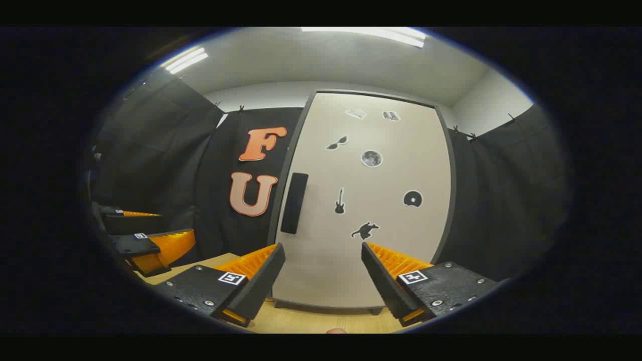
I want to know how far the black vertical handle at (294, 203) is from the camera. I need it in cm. approx. 30.2 centimeters
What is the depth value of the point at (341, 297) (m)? approx. 0.257 meters
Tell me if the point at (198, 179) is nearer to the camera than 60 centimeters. no
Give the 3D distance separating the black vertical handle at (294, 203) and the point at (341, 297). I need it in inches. approx. 9.9 inches
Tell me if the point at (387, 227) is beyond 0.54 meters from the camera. no
